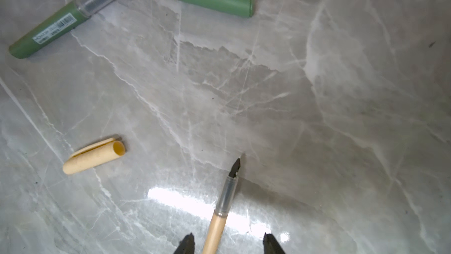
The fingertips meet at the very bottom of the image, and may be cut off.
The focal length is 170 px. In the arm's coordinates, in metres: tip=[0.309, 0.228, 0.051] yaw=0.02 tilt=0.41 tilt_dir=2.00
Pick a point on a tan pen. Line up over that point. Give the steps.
Tan pen: pixel (224, 201)
Where the gripper would land: (236, 210)
Error right in the picture ≈ -0.009 m
Error up in the picture ≈ 0.009 m
Picture right, in the arm's axes = (cos(yaw), sin(yaw)) = (cos(0.02), sin(0.02)) = (1.000, 0.020)
Picture up, in the arm's axes = (-sin(yaw), cos(yaw)) = (-0.020, 1.000)
Move = error right × picture right + error up × picture up = -0.009 × (1.000, 0.020) + 0.009 × (-0.020, 1.000) = (-0.009, 0.009) m
Goal = tip + move = (0.309, 0.228) + (-0.009, 0.009) = (0.300, 0.237) m
Distance to move = √((-0.009)² + 0.009²) = 0.013 m
Lined up before the move (within 0.02 m)? 0.013 < 0.02, so yes
